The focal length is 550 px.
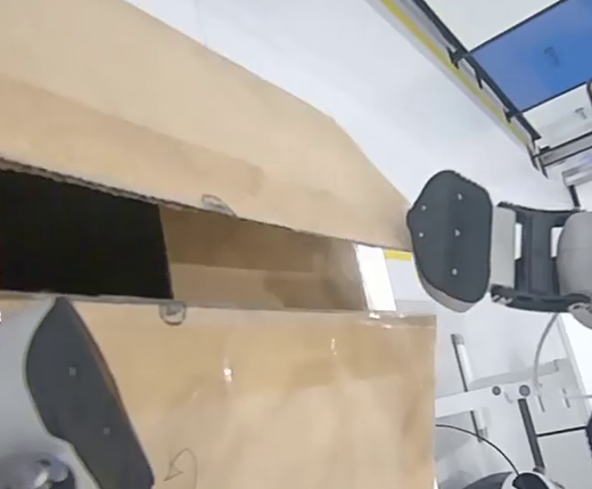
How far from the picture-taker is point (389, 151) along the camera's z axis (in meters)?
2.712

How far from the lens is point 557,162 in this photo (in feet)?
19.381

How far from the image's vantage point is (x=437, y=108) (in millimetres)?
3562

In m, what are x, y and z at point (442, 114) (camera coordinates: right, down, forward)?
(0.957, -0.843, 3.600)

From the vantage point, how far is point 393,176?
2.634 m

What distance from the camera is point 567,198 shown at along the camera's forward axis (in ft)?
20.445

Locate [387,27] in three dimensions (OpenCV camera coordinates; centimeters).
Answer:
(53.7, -125.2, 328.9)

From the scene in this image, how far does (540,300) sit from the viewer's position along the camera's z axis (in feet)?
0.732

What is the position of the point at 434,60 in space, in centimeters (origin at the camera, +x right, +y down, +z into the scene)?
(96.0, -126.5, 386.3)

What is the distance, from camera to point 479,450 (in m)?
2.208

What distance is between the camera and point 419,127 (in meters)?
3.199

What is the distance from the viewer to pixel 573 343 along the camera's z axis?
142.3 cm

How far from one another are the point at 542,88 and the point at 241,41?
12.578 ft
